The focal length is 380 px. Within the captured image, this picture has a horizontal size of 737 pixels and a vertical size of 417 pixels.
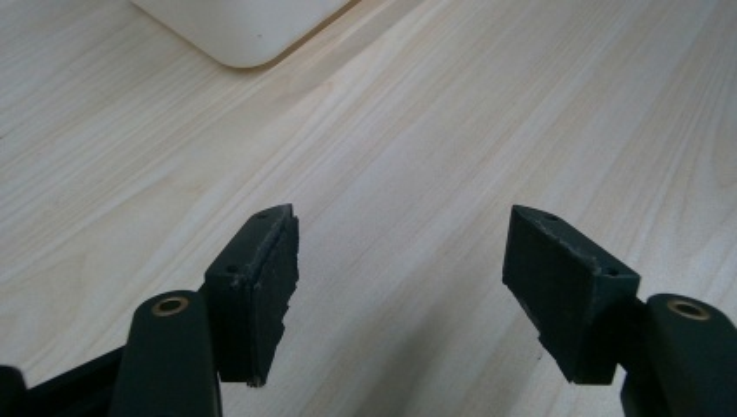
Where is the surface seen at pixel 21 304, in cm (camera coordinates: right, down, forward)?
(-13.4, 3.8, 14.5)

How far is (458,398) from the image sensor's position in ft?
0.401

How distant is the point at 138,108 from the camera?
19.2 centimetres

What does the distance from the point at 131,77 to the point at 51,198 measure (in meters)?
0.077

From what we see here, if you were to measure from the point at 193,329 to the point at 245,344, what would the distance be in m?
0.012

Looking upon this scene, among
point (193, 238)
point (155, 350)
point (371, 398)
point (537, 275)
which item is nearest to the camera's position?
point (155, 350)

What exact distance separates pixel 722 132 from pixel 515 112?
0.089 metres

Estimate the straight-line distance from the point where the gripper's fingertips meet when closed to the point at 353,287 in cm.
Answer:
4.0

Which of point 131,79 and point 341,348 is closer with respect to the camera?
point 341,348

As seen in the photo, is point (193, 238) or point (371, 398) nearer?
point (371, 398)

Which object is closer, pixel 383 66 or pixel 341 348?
pixel 341 348

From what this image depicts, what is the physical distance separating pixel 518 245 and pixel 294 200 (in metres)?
0.096

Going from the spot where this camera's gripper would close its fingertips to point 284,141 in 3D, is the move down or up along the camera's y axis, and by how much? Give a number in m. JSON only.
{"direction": "up", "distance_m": 0.038}

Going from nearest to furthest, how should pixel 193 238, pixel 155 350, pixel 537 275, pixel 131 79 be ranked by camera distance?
1. pixel 155 350
2. pixel 537 275
3. pixel 193 238
4. pixel 131 79

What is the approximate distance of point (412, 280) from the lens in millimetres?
142

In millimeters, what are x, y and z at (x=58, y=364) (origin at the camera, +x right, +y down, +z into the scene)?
(-111, 56, 134)

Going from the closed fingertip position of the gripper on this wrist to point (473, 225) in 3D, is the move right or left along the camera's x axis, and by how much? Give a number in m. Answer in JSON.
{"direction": "right", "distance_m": 0.032}

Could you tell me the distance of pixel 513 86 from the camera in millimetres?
185

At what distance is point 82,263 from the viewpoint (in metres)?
0.152

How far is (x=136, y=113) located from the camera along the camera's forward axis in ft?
0.623

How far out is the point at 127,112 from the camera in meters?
0.191

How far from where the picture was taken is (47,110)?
0.195m

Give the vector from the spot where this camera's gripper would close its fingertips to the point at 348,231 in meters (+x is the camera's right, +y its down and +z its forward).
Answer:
(-0.018, 0.003, 0.040)

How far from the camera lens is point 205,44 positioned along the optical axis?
0.187 meters

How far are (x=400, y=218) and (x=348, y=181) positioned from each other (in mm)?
28

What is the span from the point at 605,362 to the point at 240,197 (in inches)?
5.51

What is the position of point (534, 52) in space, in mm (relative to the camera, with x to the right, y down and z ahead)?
(88, -81, 195)
